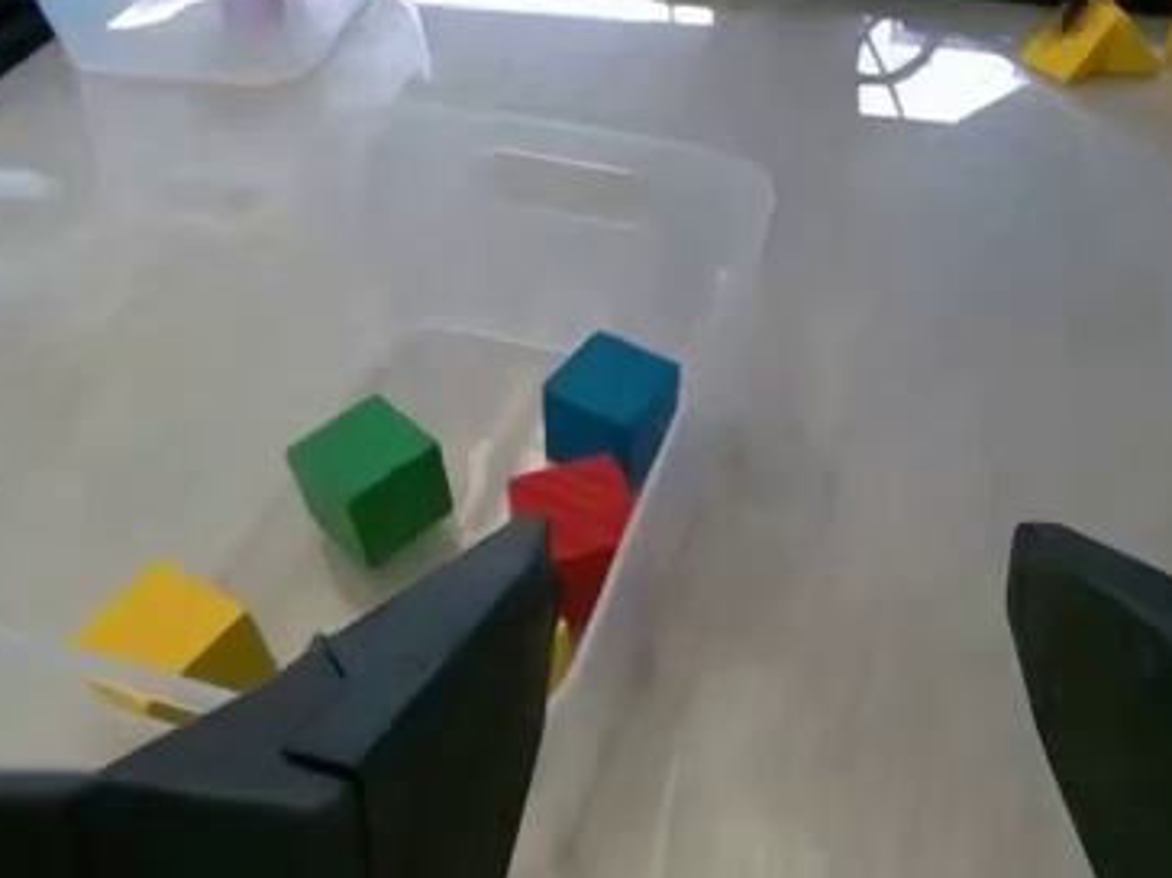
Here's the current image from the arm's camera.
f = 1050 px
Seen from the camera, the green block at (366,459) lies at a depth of 276 mm.
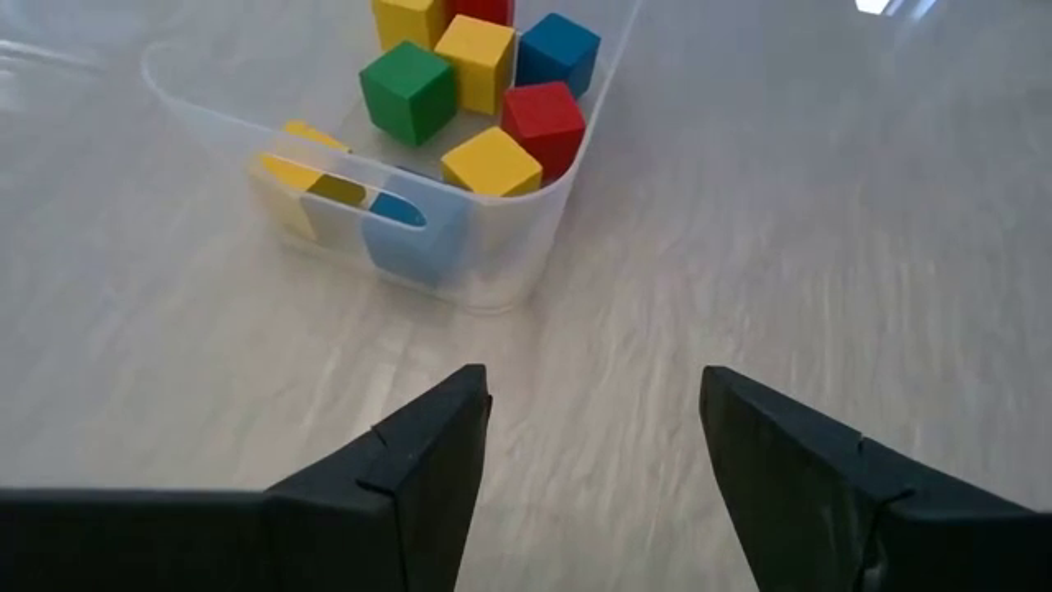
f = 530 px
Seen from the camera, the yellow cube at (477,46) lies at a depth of 243 mm.
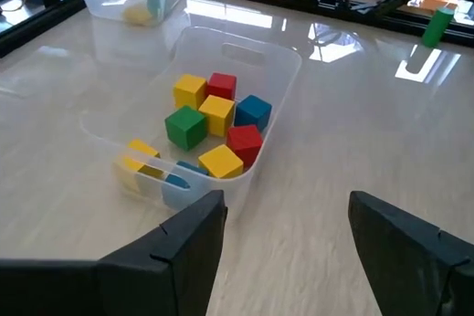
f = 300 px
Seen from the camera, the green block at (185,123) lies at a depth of 290 mm.
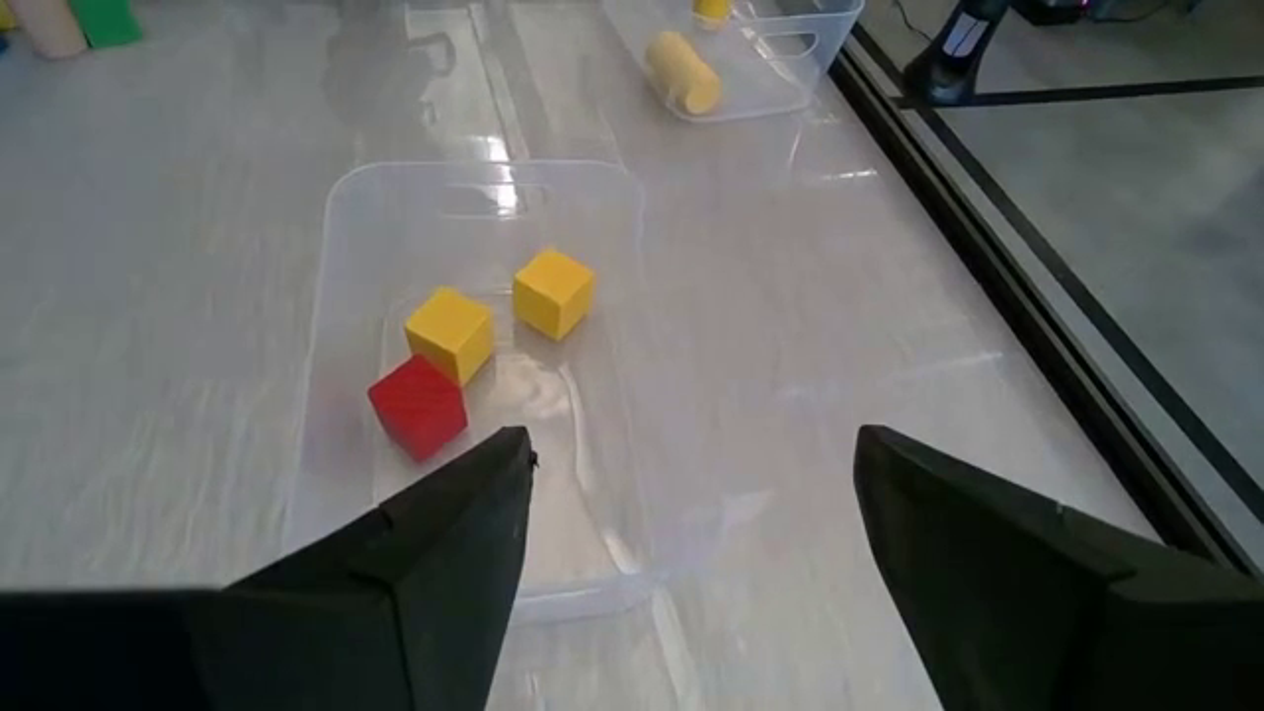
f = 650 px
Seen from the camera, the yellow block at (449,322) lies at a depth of 300 mm.
